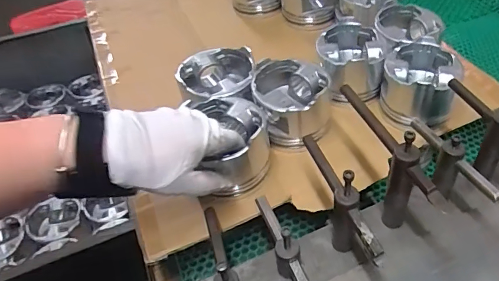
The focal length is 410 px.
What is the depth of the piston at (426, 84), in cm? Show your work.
Endpoints: (430, 42), (430, 127)
Actual size ≈ 11.8 cm
Apparent size = 127 - 42 = 85 px
Distance from the camera = focal length × actual size / apparent size = 410 × 11.8 / 85 = 56.9 cm
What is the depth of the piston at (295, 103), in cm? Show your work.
Endpoints: (291, 58), (291, 148)
Actual size ≈ 11.6 cm
Apparent size = 148 - 58 = 90 px
Distance from the camera = focal length × actual size / apparent size = 410 × 11.6 / 90 = 52.8 cm
